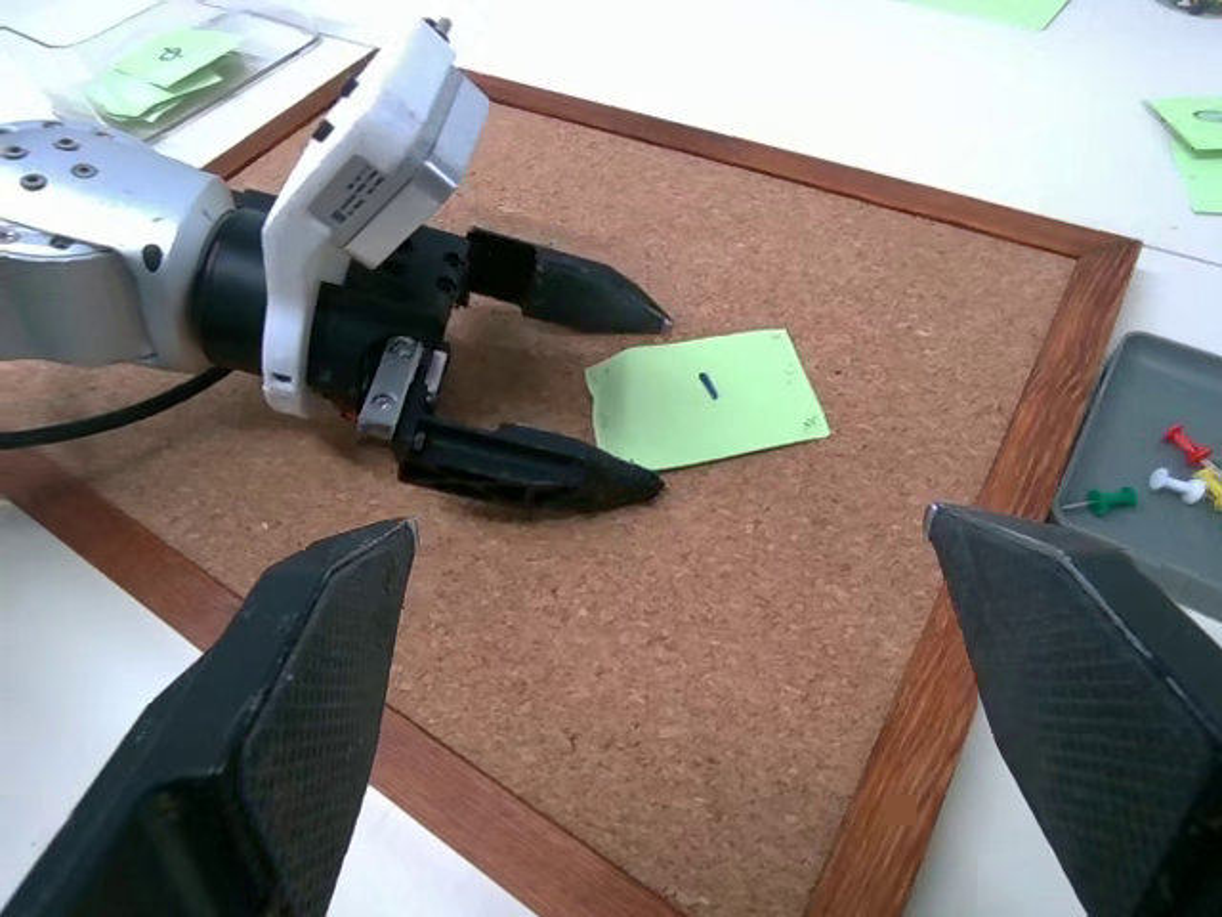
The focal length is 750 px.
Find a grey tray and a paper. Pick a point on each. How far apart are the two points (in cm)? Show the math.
Grey tray: pixel (1159, 383), depth ≈ 24.8 cm
Paper: pixel (659, 419), depth ≈ 24.9 cm
Difference across the image ≈ 16.8 cm
Depth difference = 24.9 - 24.8 = 0.1 cm
Straight-line distance = √(difference across the image² + depth difference²) = √(16.8² + 0.1²) = 16.8 cm
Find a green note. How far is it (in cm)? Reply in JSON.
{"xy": [1194, 119], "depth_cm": 34.2}
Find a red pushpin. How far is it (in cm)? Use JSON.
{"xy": [1198, 453], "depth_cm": 22.7}
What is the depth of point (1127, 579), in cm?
7.1
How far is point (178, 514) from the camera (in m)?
0.244
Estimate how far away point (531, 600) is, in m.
0.215
